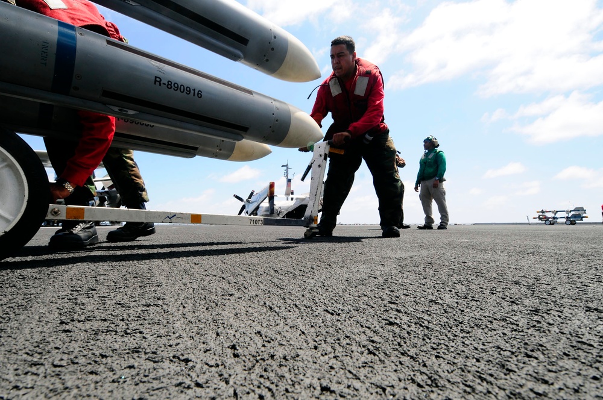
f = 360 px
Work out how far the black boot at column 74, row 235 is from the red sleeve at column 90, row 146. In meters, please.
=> 0.57
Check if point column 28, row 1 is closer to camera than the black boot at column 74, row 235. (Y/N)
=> Y
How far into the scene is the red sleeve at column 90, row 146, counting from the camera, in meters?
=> 1.96
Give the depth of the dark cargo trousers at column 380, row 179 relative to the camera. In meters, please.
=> 3.00
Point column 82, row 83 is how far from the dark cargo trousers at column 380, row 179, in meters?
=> 2.17
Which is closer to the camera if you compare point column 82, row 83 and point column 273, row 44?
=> point column 82, row 83
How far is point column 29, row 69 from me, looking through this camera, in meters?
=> 1.71
